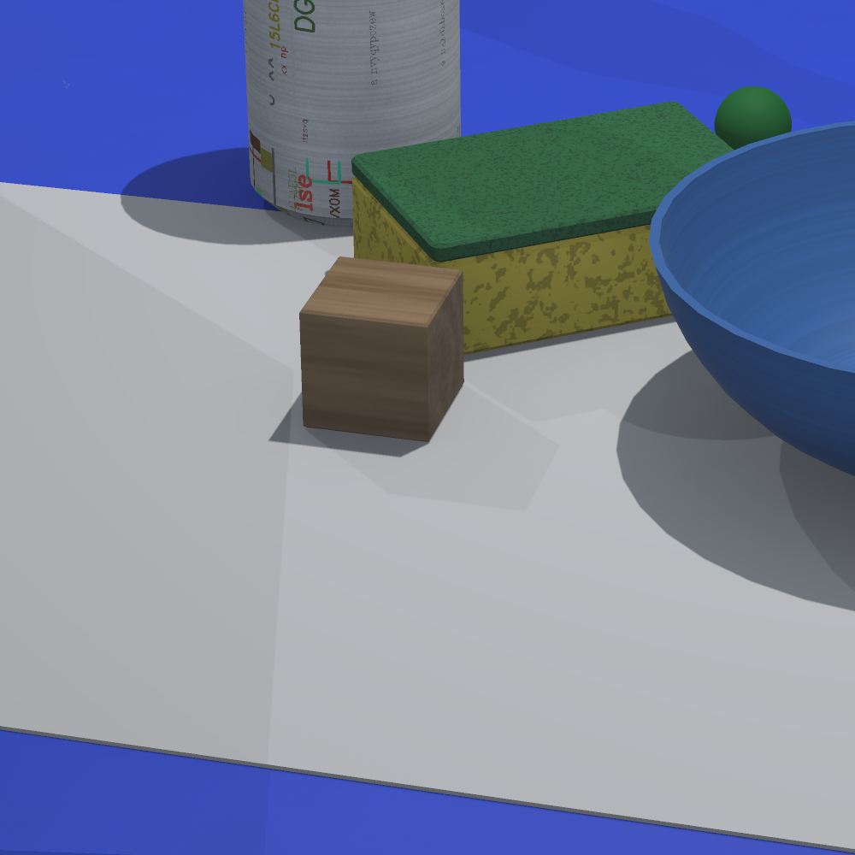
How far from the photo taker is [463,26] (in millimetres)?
1329

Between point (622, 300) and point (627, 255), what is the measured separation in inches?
0.60

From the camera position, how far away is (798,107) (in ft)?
4.128

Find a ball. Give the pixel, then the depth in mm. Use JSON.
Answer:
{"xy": [751, 116], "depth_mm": 1199}

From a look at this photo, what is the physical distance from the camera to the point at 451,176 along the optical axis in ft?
3.647

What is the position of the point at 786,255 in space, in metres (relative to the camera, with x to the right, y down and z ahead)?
(0.108, -0.052, 1.081)

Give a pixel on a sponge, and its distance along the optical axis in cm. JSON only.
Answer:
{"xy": [535, 217], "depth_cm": 108.4}

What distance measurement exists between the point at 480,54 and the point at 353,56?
174mm

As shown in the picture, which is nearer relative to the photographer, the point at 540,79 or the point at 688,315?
the point at 688,315

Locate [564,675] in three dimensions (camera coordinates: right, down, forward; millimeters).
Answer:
(36, 64, 928)

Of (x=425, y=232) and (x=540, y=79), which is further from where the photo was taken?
(x=540, y=79)

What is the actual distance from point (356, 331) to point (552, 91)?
0.882 feet

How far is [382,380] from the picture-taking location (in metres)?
1.035

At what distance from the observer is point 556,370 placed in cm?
108.0

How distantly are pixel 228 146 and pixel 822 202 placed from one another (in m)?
0.240

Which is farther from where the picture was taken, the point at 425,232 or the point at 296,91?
the point at 296,91

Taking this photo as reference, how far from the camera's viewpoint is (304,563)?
3.216 feet

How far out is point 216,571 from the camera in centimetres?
97.7

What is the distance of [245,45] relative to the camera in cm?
116.6
